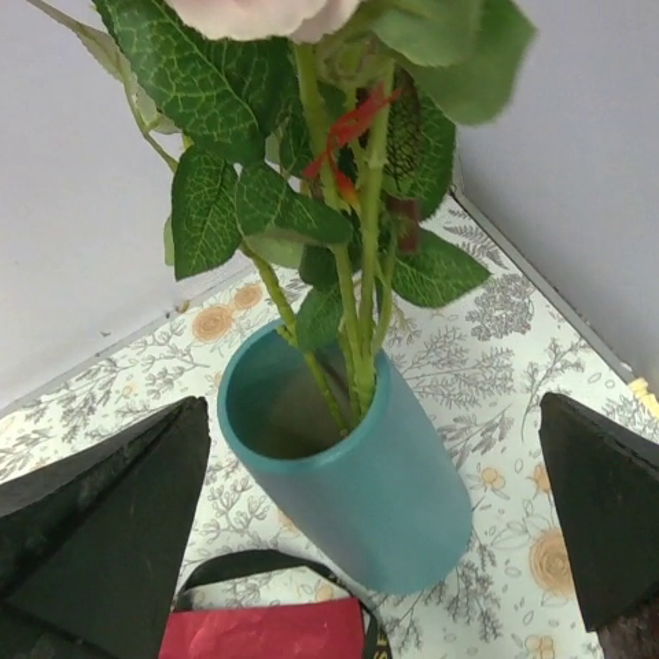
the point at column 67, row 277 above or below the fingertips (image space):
above
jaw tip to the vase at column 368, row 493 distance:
4 in
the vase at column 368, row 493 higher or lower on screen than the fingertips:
lower
